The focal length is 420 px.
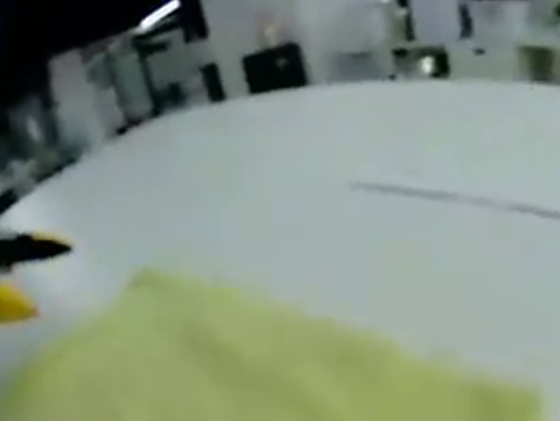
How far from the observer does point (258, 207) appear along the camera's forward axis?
0.471 m

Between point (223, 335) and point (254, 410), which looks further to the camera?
point (223, 335)

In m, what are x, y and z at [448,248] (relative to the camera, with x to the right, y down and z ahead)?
(0.128, 0.027, 0.295)

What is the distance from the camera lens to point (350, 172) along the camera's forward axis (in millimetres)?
489

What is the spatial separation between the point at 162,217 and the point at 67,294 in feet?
0.537

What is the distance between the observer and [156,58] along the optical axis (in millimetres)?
5267

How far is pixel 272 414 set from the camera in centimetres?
19.2

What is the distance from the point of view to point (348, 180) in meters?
0.468

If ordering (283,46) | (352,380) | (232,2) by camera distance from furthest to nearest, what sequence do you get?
(232,2), (283,46), (352,380)

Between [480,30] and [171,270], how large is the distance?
2171 millimetres

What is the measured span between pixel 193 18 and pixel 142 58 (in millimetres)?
2624

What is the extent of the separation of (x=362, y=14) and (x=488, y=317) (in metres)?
2.620

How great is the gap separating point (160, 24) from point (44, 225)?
4.970m

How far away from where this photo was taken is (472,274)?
0.258m

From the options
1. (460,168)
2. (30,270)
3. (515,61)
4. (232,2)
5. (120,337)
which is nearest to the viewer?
(120,337)

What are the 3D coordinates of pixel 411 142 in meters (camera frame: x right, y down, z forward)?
(0.171, -0.095, 0.533)

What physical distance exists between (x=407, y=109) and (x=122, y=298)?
0.564 m

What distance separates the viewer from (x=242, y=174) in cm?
60.2

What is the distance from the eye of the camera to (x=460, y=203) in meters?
0.352

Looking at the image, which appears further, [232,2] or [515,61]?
[232,2]

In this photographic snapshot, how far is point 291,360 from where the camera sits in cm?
22.2

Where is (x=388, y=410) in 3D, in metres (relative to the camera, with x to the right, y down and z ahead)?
(0.048, 0.092, 0.171)

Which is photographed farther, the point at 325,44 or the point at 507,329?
the point at 325,44
